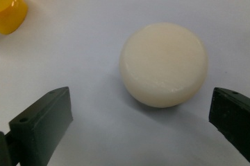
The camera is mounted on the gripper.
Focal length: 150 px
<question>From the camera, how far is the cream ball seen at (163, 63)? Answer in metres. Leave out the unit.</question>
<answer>0.104</answer>
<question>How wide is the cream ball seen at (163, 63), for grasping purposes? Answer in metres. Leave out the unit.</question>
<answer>0.062</answer>
